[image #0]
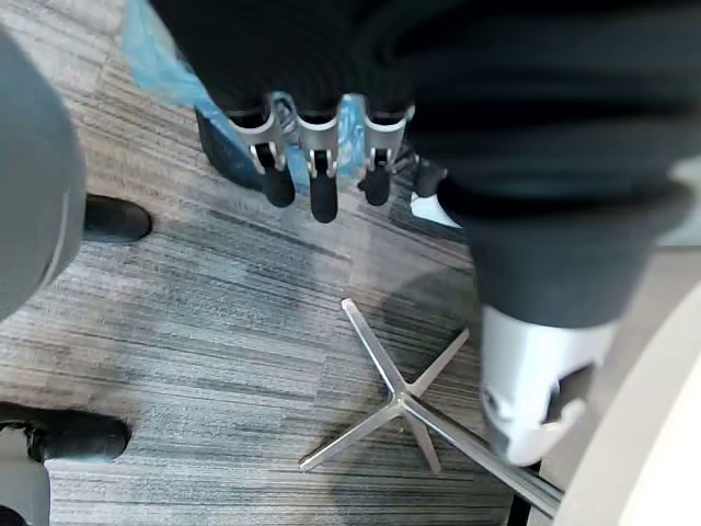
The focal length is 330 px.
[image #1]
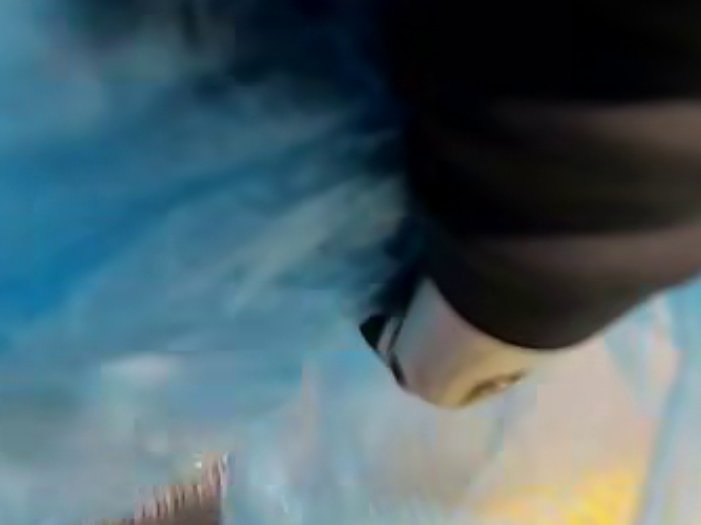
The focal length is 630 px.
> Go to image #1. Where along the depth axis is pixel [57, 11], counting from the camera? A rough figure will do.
63 mm.
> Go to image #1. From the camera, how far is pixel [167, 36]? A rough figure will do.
67 mm.
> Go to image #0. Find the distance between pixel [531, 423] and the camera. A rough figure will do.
70 mm.
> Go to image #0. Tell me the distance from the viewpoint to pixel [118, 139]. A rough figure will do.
490 mm.
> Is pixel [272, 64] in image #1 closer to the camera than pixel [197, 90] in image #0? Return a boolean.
True
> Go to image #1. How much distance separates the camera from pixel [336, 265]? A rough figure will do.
90 mm.
